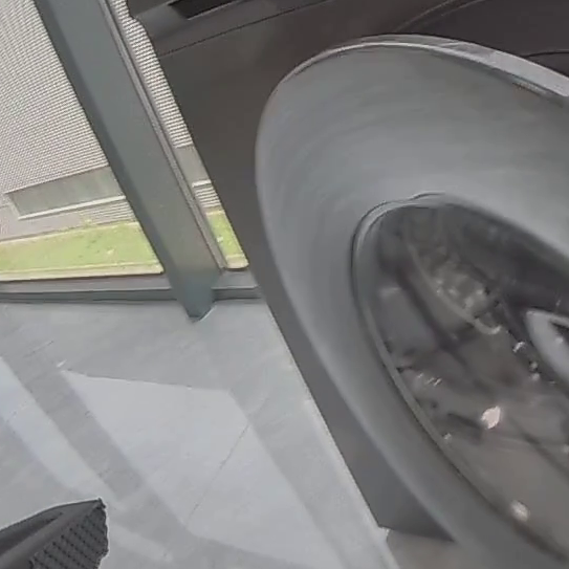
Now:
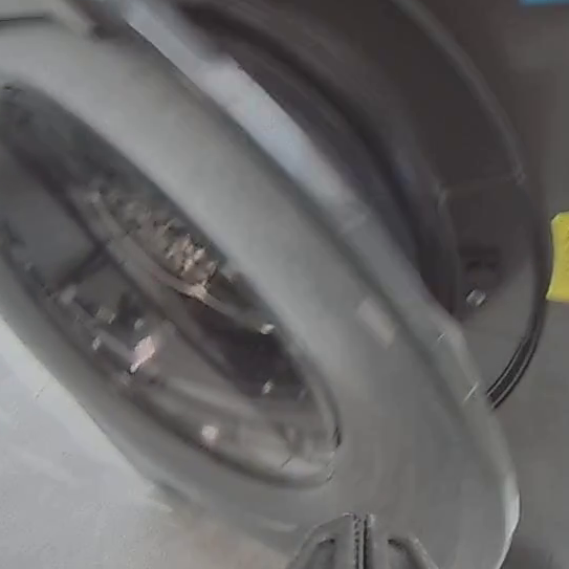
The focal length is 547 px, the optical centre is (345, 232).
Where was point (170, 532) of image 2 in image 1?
out of view
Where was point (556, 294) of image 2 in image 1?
out of view
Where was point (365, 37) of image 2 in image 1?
out of view
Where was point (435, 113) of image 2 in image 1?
out of view
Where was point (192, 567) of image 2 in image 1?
out of view
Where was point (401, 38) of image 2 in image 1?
out of view
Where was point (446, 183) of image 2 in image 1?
out of view
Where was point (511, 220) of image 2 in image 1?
out of view
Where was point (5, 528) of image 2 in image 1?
out of view
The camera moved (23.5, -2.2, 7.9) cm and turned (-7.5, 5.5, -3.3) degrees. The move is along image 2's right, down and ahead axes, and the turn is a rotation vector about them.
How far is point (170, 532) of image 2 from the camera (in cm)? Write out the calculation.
Same point in image 1: out of view, so can't triangulate
Depth by eye ≈ 66.1 cm
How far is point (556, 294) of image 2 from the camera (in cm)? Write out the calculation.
Same point in image 1: out of view, so can't triangulate
Depth by eye ≈ 26.1 cm
